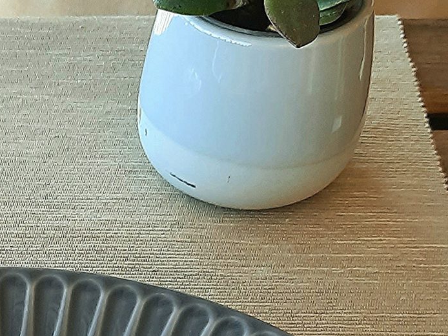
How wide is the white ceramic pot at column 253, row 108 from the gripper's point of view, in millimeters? Somewhere near 78mm.
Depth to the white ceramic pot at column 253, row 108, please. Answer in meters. 0.600m, roughly.
